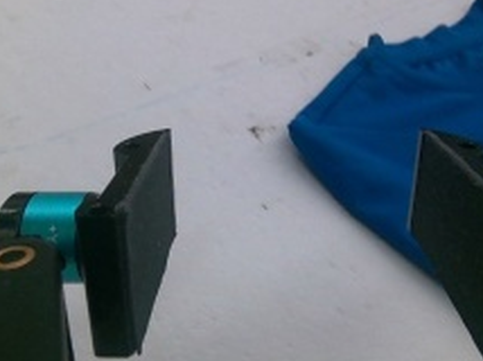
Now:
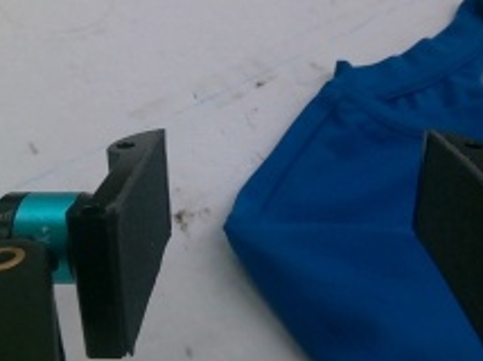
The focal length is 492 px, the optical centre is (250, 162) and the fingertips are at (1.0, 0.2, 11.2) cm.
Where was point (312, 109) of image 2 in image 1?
[351, 67]
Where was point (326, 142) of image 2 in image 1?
[362, 87]
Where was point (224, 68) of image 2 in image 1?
[282, 43]
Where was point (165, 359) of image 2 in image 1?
[247, 209]
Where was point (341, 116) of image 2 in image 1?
[374, 70]
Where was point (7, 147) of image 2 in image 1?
[129, 85]
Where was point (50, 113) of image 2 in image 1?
[157, 67]
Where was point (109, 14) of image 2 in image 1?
[194, 8]
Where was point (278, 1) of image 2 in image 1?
[322, 1]
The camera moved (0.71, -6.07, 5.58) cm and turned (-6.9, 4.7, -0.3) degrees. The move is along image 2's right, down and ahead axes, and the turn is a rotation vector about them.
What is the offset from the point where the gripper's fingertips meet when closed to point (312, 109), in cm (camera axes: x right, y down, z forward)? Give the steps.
In image 1: (351, 67)
Lens distortion: small
With the camera's turn undone = (351, 67) rotated by (6.9, -4.7, 0.3) degrees = (313, 6)
Disparity in y = 6 - 109 = -103 px
Pixels from centre = 6 - 162 = -156 px
Depth = (focal length · move down - pixels from centre · move ahead) / disparity = (492 · (-6.07) - (-156) · 5.58) / (-103) = (-2986.44 - (-870.48)) / (-103) = -2115.96 / (-103) = 20.5 cm
Right of the camera = (x - centre x) · depth / focal length = (312 - 250) · 20.5 / 492 = 2.6 cm
Down from the camera = (y - centre y) · depth / focal length = (109 - 162) · 20.5 / 492 = -2.2 cm
From the fingertips = (right, down, depth) - fingertips = (2.6, -2.2, 20.5) - (1.0, 0.2, 11.2) = (1.6, -2.4, 9.3) cm
Between the fingers? no
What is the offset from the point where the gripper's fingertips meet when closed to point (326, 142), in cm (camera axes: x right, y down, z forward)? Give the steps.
In image 1: (362, 87)
Lens distortion: small
With the camera's turn undone = (362, 87) rotated by (6.9, -4.7, 0.3) degrees = (323, 27)
Disparity in y = 27 - 142 = -115 px
Pixels from centre = 27 - 162 = -135 px
Depth = (focal length · move down - pixels from centre · move ahead) / disparity = (492 · (-6.07) - (-135) · 5.58) / (-115) = (-2986.44 - (-753.3)) / (-115) = -2233.14 / (-115) = 19.4 cm
Right of the camera = (x - centre x) · depth / focal length = (326 - 250) · 19.4 / 492 = 3.0 cm
Down from the camera = (y - centre y) · depth / focal length = (142 - 162) · 19.4 / 492 = -0.8 cm
From the fingertips = (right, down, depth) - fingertips = (3.0, -0.8, 19.4) - (1.0, 0.2, 11.2) = (2.0, -1.0, 8.2) cm
Between the fingers? no
